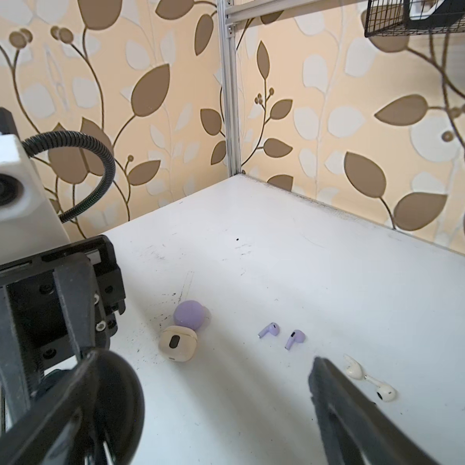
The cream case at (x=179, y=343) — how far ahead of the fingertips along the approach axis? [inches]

The cream case at (x=179, y=343): 7.6 inches.

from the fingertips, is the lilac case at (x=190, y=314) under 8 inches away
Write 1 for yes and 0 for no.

0

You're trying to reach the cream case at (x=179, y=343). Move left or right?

I'm going with left.

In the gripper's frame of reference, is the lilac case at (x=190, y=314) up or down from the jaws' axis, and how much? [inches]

Go 8.3 inches down.

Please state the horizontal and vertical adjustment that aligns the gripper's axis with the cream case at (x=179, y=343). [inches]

It's 1.2 inches left and 8.4 inches down.

